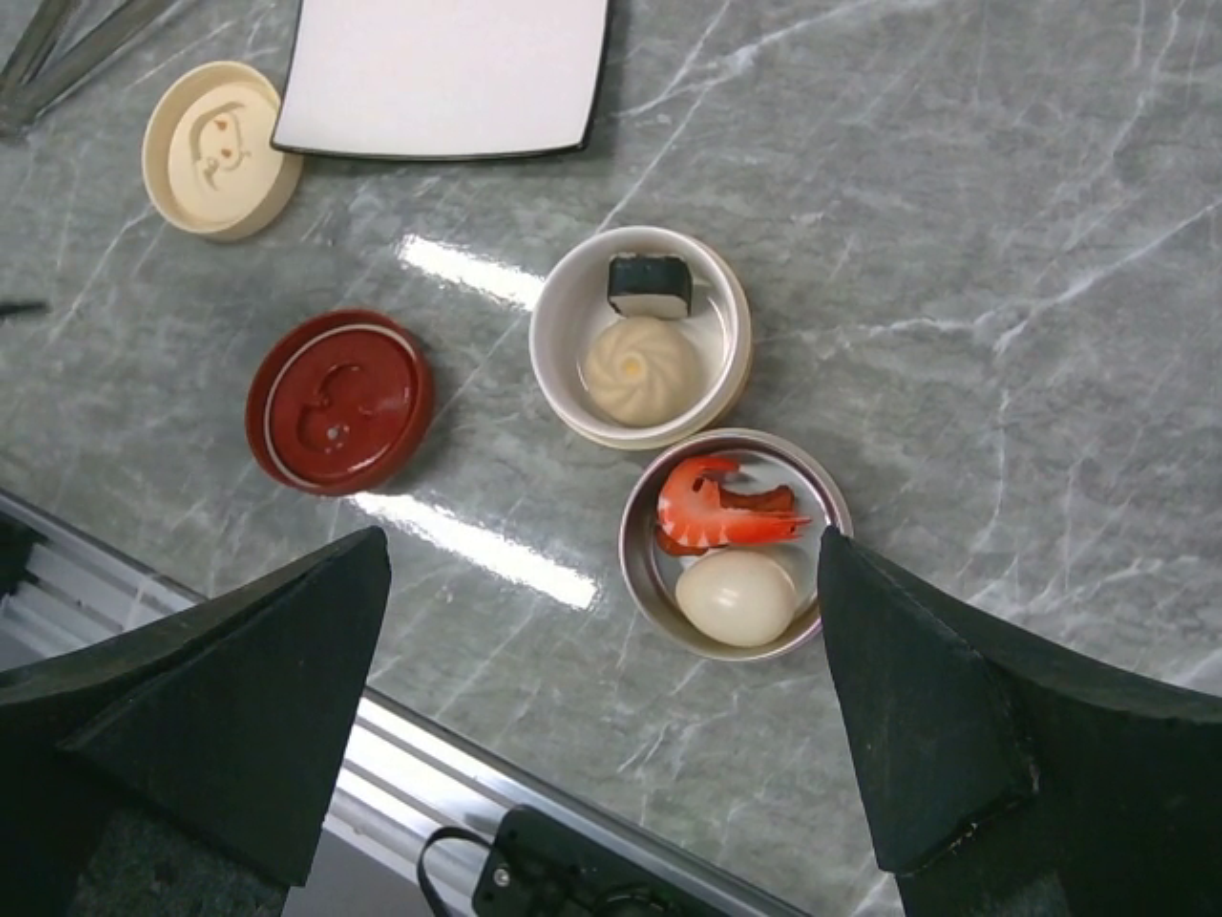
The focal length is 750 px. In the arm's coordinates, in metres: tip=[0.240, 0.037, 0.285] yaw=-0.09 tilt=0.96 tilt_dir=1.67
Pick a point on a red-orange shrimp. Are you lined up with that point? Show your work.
Red-orange shrimp: pixel (694, 516)
Going straight down, the gripper lands at: (741, 518)
Error right in the image ≈ -0.024 m
Error up in the image ≈ 0.000 m
Image right, in the arm's axes = (cos(yaw), sin(yaw)) = (cos(-0.09), sin(-0.09)) = (0.996, -0.090)
Image up, in the arm's axes = (-sin(yaw), cos(yaw)) = (0.090, 0.996)
Move = error right × image right + error up × image up = -0.024 × (0.996, -0.090) + 0.000 × (0.090, 0.996) = (-0.024, 0.002) m
New position = tip + move = (0.240, 0.037) + (-0.024, 0.002) = (0.216, 0.039) m
Length of the move = √((-0.024)² + 0.002²) = 0.024 m
Lined up (within 0.02 m)? 0.024 ≥ 0.02, so no
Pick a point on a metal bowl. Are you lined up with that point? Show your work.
Metal bowl: pixel (770, 459)
Going straight down, the gripper lands at: (741, 518)
Error right in the image ≈ 0.012 m
Error up in the image ≈ 0.029 m
Image right, in the arm's axes = (cos(yaw), sin(yaw)) = (cos(-0.09), sin(-0.09)) = (0.996, -0.090)
Image up, in the arm's axes = (-sin(yaw), cos(yaw)) = (0.090, 0.996)
Move = error right × image right + error up × image up = 0.012 × (0.996, -0.090) + 0.029 × (0.090, 0.996) = (0.015, 0.028) m
New position = tip + move = (0.240, 0.037) + (0.015, 0.028) = (0.255, 0.065) m
Length of the move = √(0.015² + 0.028²) = 0.032 m
Lined up (within 0.02 m)? 0.032 ≥ 0.02, so no
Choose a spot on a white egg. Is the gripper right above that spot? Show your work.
White egg: pixel (736, 593)
Going straight down, the gripper lands at: (741, 518)
Error right in the image ≈ -0.004 m
Error up in the image ≈ -0.037 m
Image right, in the arm's axes = (cos(yaw), sin(yaw)) = (cos(-0.09), sin(-0.09)) = (0.996, -0.090)
Image up, in the arm's axes = (-sin(yaw), cos(yaw)) = (0.090, 0.996)
Move = error right × image right + error up × image up = -0.004 × (0.996, -0.090) + (-0.037) × (0.090, 0.996) = (-0.007, -0.036) m
New position = tip + move = (0.240, 0.037) + (-0.007, -0.036) = (0.233, 0.001) m
Length of the move = √((-0.007)² + (-0.036)²) = 0.037 m
Lined up (within 0.02 m)? 0.037 ≥ 0.02, so no
